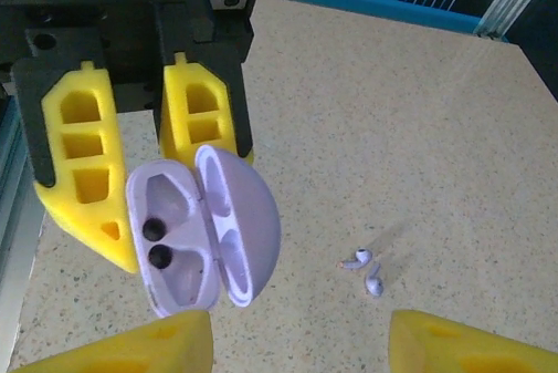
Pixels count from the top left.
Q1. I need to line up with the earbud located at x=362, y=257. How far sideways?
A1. 0.061 m to the right

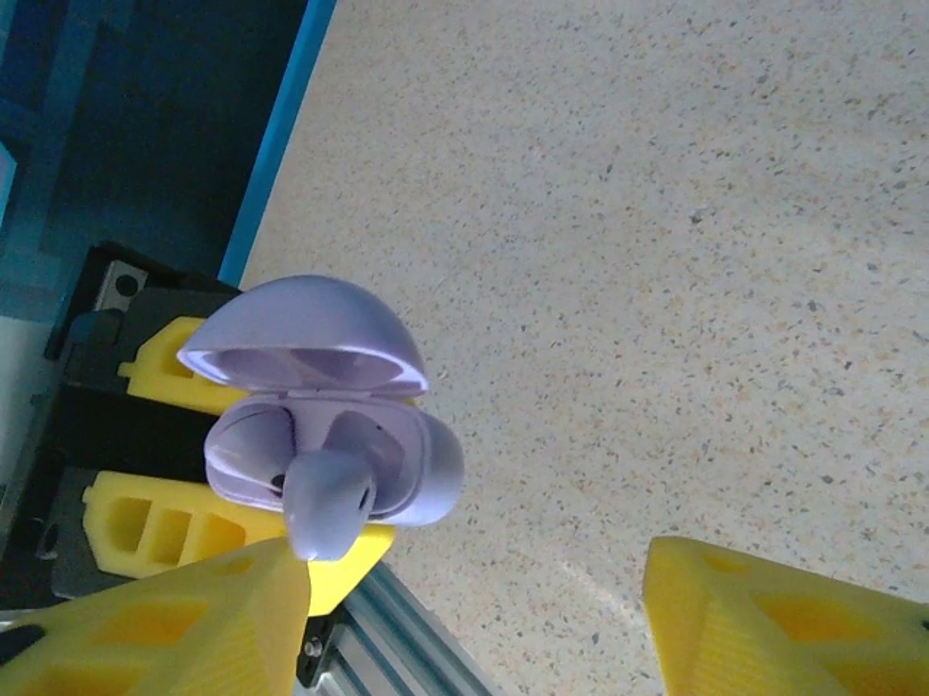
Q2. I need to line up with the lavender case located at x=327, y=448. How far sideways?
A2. 0.025 m to the left

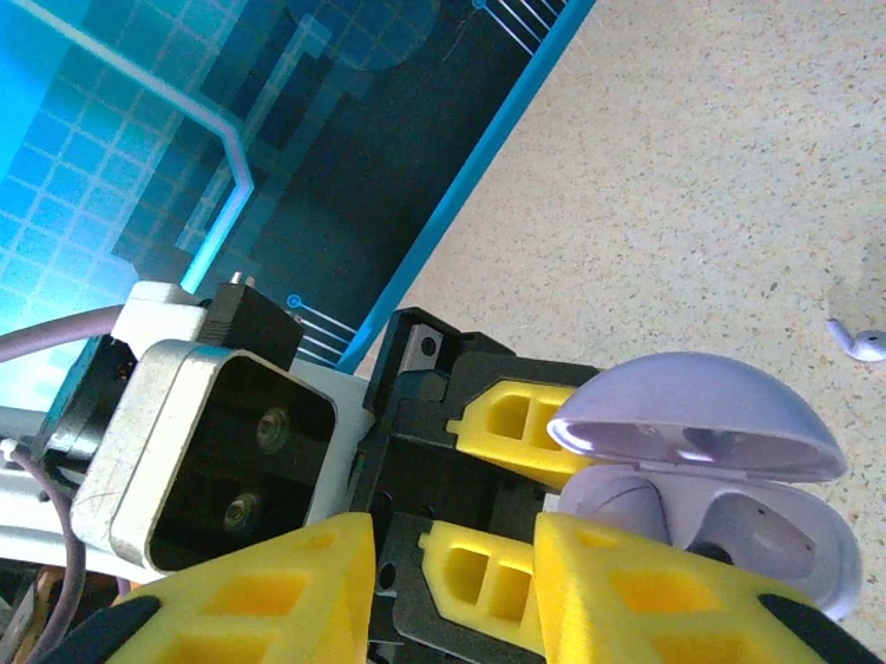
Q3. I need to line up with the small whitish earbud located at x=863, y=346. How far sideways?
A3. 0.194 m to the right

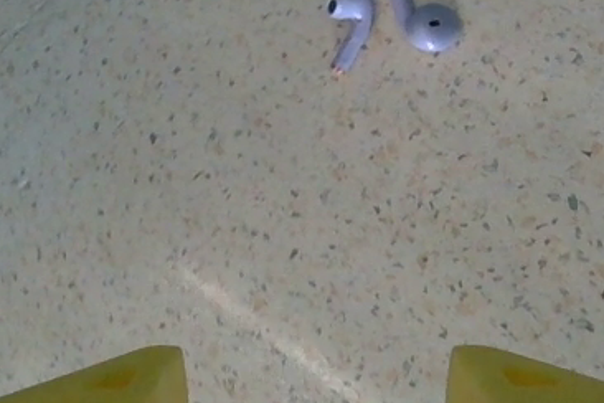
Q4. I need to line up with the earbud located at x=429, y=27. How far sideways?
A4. 0.037 m to the right

